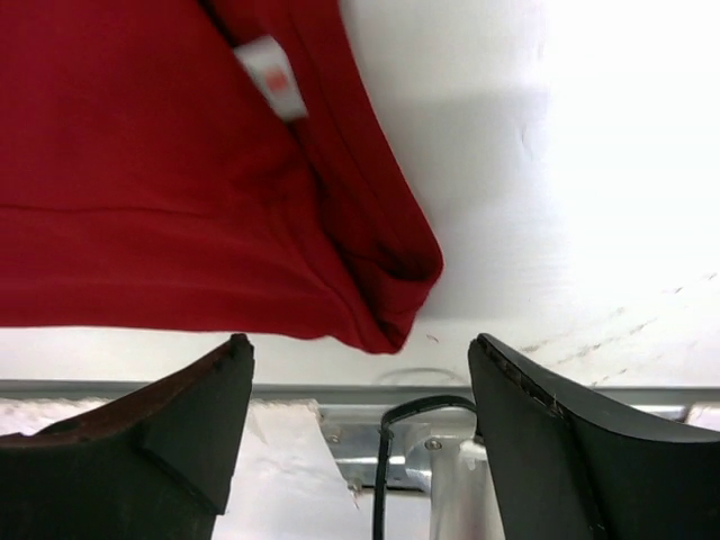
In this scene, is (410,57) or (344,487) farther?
(344,487)

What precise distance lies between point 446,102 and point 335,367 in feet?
0.508

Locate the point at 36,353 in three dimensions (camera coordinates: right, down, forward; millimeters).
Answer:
(-219, 54, 289)

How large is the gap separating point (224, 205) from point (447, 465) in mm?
178

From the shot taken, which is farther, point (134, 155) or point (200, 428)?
point (134, 155)

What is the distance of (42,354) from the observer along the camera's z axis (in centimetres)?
28.9

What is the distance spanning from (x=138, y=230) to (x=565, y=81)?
0.177 metres

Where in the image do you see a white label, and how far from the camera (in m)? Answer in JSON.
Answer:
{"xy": [271, 77], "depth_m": 0.143}

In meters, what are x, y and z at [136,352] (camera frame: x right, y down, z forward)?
(-0.142, 0.049, 0.271)

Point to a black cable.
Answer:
(416,411)

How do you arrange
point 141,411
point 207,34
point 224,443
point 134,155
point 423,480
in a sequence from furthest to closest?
point 423,480, point 134,155, point 207,34, point 224,443, point 141,411

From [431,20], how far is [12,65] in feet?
0.475

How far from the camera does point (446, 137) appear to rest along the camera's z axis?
152mm

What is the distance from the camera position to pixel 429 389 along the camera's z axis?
0.246 m

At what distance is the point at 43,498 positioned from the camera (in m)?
0.052

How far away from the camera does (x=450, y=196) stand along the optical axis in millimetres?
166

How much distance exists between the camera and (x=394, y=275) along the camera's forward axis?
183 millimetres

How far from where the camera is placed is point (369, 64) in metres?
0.139

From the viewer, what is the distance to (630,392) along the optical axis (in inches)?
8.73

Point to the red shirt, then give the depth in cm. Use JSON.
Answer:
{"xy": [170, 169], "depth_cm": 17.0}
